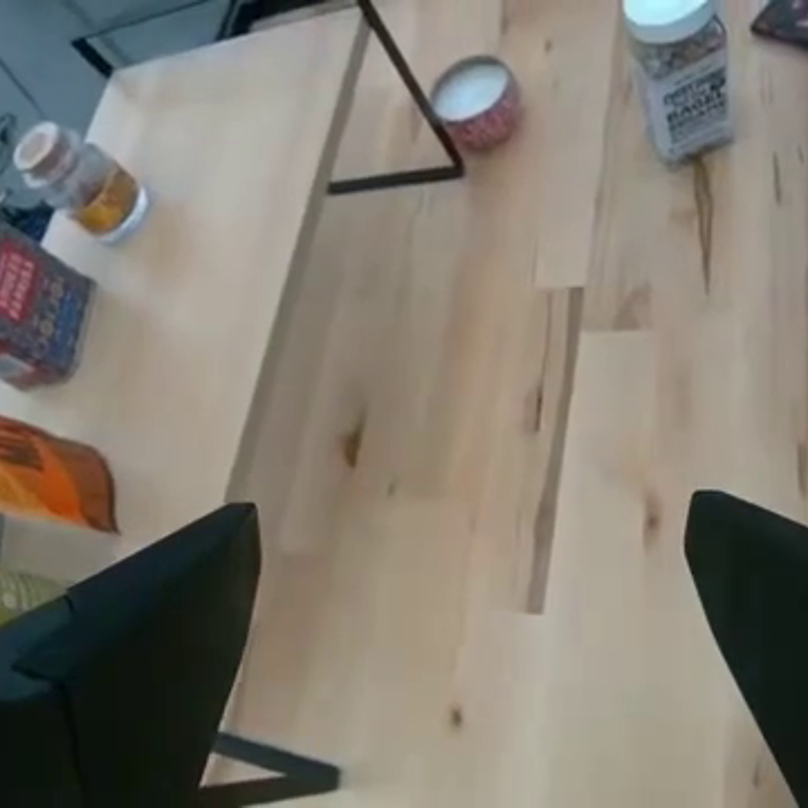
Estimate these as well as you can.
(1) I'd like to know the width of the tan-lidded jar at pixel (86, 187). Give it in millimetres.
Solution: Edge to edge, the tan-lidded jar at pixel (86, 187) spans 38 millimetres.
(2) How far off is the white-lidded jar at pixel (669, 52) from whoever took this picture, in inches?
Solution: The estimated depth of the white-lidded jar at pixel (669, 52) from the camera is 14.6 inches.
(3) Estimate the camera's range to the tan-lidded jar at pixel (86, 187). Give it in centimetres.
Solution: The tan-lidded jar at pixel (86, 187) appears at a camera distance of 38.0 centimetres.
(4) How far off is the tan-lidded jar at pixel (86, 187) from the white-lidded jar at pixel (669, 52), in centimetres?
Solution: The straight-line distance between the white-lidded jar at pixel (669, 52) and the tan-lidded jar at pixel (86, 187) is 31.1 centimetres.
